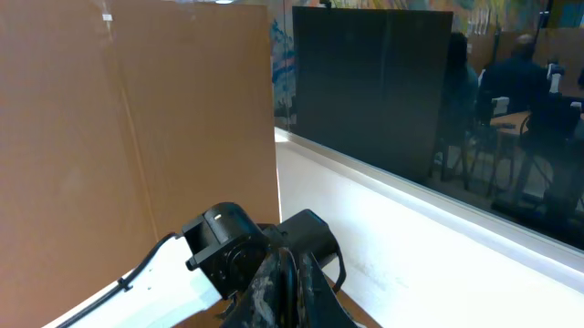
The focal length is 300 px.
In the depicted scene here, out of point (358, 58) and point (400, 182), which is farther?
point (358, 58)

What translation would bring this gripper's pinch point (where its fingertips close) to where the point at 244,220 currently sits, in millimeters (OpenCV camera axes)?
(-44, 21, 192)

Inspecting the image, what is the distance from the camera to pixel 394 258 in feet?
2.158

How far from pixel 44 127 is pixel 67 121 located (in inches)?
1.80

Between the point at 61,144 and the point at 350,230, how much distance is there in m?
0.730

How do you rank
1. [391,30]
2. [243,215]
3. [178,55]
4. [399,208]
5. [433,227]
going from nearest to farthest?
[243,215]
[433,227]
[399,208]
[178,55]
[391,30]

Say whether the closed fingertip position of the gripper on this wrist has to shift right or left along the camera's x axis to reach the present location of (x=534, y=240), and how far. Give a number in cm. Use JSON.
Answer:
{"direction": "right", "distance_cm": 36.8}

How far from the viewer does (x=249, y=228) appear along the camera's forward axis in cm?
27.4

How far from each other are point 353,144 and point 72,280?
987mm

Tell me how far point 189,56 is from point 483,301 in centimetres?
84.5

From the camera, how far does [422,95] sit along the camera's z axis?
1213mm

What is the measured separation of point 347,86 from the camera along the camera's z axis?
1099 mm

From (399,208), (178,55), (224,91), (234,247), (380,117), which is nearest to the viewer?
(234,247)

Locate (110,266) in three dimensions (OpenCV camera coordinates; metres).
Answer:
(-0.495, 0.288, 0.814)

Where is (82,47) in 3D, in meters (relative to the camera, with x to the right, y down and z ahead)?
(-0.466, -0.259, 0.660)

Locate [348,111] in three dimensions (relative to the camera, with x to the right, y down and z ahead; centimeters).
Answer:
(22.2, -19.4, 112.1)

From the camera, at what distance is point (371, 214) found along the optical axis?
2.265 ft

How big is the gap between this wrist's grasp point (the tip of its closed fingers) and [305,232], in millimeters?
235

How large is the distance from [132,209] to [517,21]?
1.454m

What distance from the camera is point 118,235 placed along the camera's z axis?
80.5cm

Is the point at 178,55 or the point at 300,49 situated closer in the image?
the point at 178,55

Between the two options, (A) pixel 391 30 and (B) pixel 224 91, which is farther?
(A) pixel 391 30

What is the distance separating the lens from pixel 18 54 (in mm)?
606

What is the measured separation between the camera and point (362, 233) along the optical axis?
73.2 centimetres

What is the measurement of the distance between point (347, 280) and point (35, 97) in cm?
88.0

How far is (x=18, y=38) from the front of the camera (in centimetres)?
60.0

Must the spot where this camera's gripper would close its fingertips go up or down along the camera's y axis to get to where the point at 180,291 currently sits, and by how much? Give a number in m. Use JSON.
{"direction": "down", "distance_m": 0.076}
